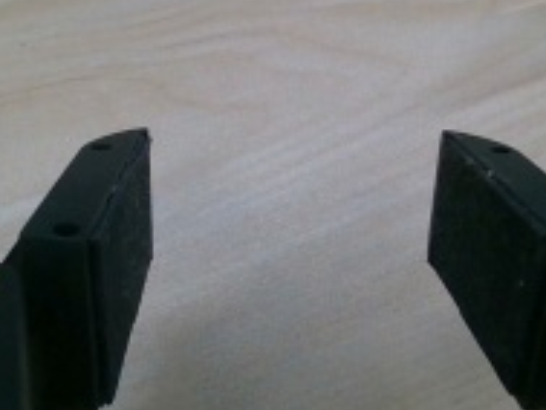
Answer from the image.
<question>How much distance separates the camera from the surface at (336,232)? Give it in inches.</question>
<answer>5.4 in</answer>
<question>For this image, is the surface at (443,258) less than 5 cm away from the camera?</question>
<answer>no</answer>
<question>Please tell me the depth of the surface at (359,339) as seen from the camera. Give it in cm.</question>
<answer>12.7 cm</answer>
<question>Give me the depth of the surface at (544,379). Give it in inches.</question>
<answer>3.1 in</answer>
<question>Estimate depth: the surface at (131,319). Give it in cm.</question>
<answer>8.7 cm</answer>
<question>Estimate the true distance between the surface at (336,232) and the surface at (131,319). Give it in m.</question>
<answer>0.061 m</answer>
